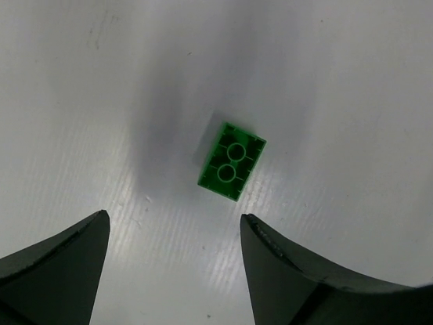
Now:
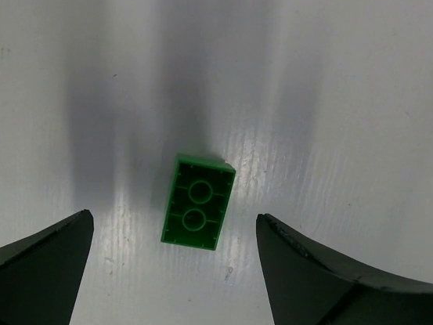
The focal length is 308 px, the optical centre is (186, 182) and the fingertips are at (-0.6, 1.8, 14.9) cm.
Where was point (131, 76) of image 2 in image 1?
[202, 56]
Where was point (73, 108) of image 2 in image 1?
[153, 70]
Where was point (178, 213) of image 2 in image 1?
[215, 165]
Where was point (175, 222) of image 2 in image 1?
[211, 172]
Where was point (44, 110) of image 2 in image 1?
[131, 67]
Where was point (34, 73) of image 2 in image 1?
[131, 39]
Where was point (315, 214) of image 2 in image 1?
[319, 197]
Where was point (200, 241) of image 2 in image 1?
[227, 191]
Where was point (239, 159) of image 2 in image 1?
[269, 134]
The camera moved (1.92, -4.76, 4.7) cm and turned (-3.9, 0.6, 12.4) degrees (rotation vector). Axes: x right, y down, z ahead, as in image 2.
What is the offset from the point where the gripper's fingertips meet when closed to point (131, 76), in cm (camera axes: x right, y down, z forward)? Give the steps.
In image 1: (202, 56)
Lens distortion: small
With the camera's turn undone = (202, 56) rotated by (3.9, -0.6, -12.4) degrees = (169, 31)
Parallax in y = 31 - 76 = -45 px
Pixels from centre = 31 - 182 = -151 px
Depth = (focal length * move down - pixels from centre * move ahead) / parallax = (308 * (-4.76) - (-151) * 4.7) / (-45) = (-1466.08 - (-709.7)) / (-45) = -756.38 / (-45) = 16.8 cm
Right of the camera = (x - centre x) * depth / focal length = (131 - 186) * 16.8 / 308 = -3.0 cm
Down from the camera = (y - centre y) * depth / focal length = (76 - 182) * 16.8 / 308 = -5.8 cm
Offset = (right, down, depth) - fingertips = (-3.0, -5.8, 16.8) - (-0.6, 1.8, 14.9) = (-2.4, -7.6, 1.9) cm
Between the fingers? no
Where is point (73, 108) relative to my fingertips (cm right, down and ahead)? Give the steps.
In image 1: (153, 70)
Lens distortion: small
With the camera's turn undone = (153, 70) rotated by (3.9, -0.6, -12.4) degrees = (123, 56)
Parallax in y = 56 - 108 = -52 px
Pixels from centre = 56 - 182 = -126 px
Depth = (focal length * move down - pixels from centre * move ahead) / parallax = (308 * (-4.76) - (-126) * 4.7) / (-52) = (-1466.08 - (-592.2)) / (-52) = -873.88 / (-52) = 16.8 cm
Right of the camera = (x - centre x) * depth / focal length = (73 - 186) * 16.8 / 308 = -6.2 cm
Down from the camera = (y - centre y) * depth / focal length = (108 - 182) * 16.8 / 308 = -4.0 cm
Offset = (right, down, depth) - fingertips = (-6.2, -4.0, 16.8) - (-0.6, 1.8, 14.9) = (-5.6, -5.8, 1.9) cm
Between the fingers? no
